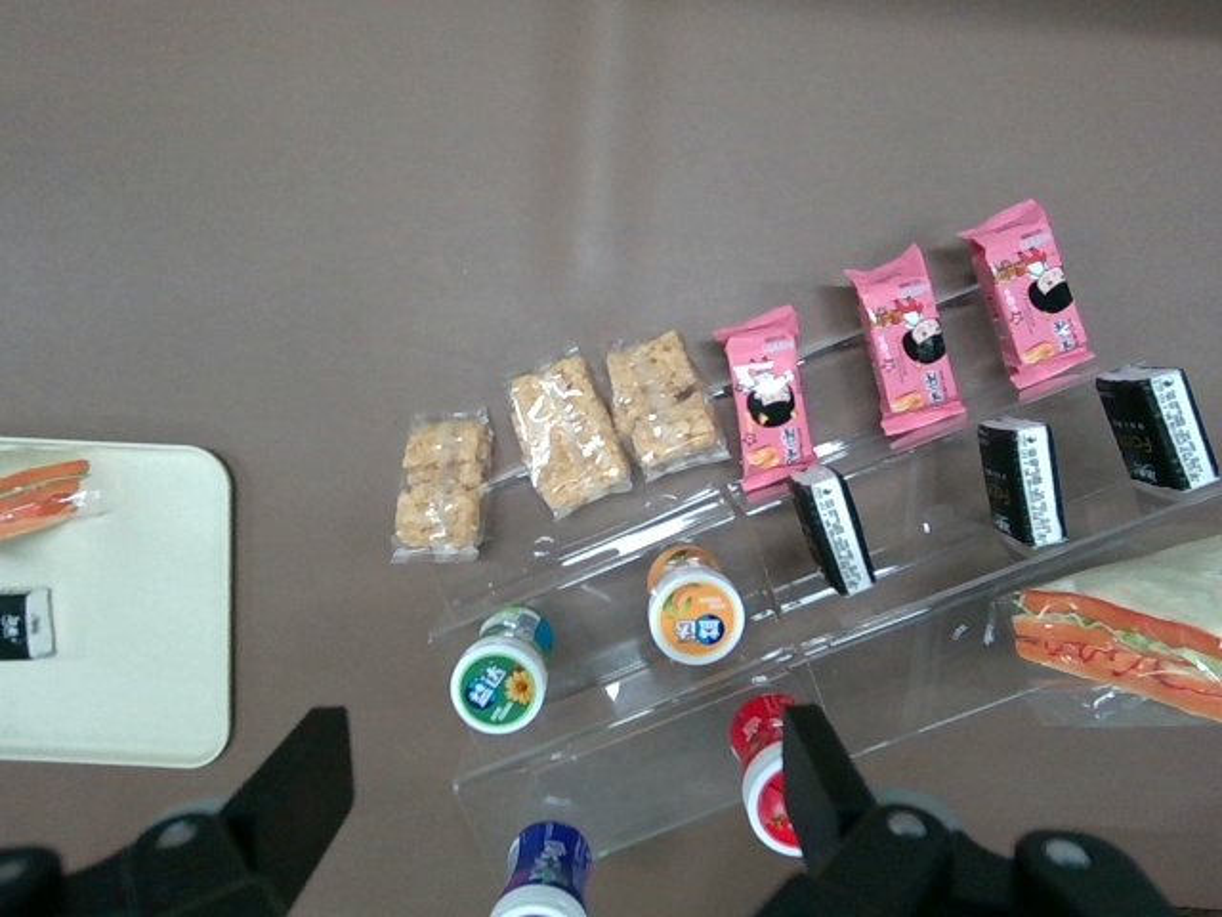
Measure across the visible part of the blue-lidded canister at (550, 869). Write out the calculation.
Real size ~ 4.8 cm
Opposite edges: (508, 869), (590, 869)
Size in pixels = 590 - 508 = 82 px
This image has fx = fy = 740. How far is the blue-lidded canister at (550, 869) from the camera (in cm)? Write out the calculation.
Distance = focal length * real size / size in pixels = 740 * 4.8 / 82 = 43.3 cm
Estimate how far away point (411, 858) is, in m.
0.611
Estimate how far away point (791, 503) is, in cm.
57.0
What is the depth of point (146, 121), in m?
0.577
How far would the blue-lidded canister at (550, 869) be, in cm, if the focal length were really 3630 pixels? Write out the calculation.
Distance = focal length * real size / size in pixels = 3630 * 4.8 / 82 = 212.5 cm
